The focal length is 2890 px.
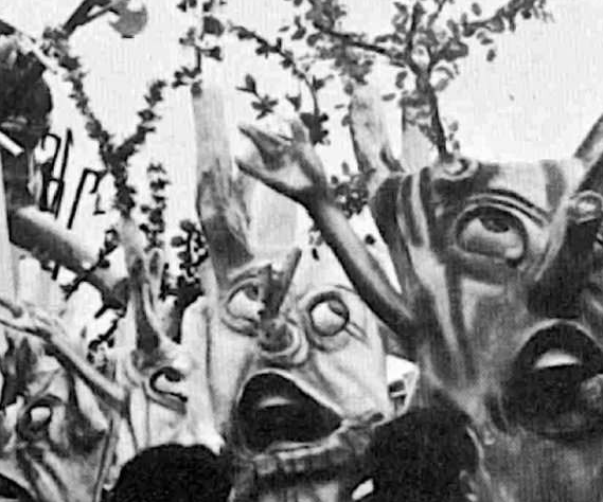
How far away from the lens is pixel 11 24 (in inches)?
266

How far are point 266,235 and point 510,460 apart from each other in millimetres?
1016

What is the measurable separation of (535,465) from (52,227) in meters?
1.57

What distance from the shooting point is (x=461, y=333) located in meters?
6.05

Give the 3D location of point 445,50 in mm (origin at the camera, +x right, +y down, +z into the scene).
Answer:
(321, -447, 6447)

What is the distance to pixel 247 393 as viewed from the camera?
6421mm

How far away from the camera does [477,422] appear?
19.6 ft

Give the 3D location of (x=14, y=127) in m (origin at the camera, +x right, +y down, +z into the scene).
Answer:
(-0.70, -0.30, 7.03)

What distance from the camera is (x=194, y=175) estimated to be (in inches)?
262

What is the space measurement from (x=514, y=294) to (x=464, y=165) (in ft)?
1.03

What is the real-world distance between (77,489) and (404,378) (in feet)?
2.84

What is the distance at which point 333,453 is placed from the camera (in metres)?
6.33

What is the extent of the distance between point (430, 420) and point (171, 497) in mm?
872

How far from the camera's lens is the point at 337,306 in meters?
6.45

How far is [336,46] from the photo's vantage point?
6505mm

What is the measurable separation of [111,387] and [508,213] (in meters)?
1.09

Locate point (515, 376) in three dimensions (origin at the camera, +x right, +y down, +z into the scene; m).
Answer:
(0.44, 0.26, 5.99)

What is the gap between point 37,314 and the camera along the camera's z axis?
6.77 meters
